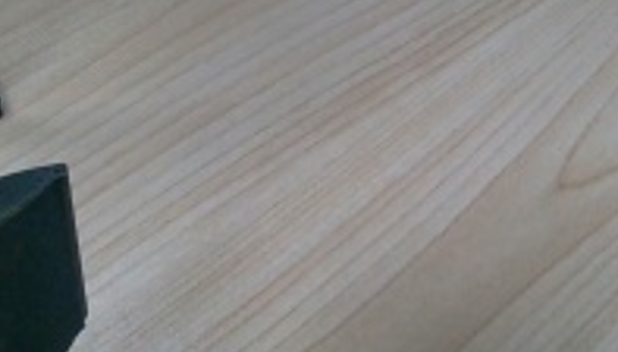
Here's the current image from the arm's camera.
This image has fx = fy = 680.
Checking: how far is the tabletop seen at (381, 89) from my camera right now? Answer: Depth: 260mm.
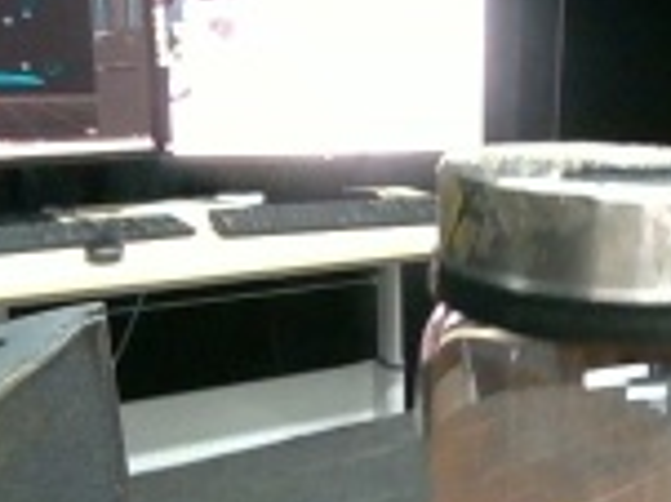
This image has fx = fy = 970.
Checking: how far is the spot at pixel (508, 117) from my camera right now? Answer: Depth: 2112mm.
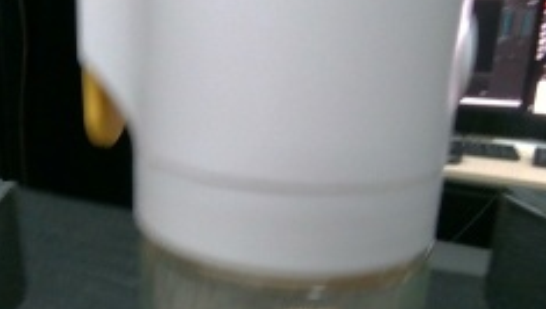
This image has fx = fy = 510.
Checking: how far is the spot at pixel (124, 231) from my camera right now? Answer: Depth: 284mm.
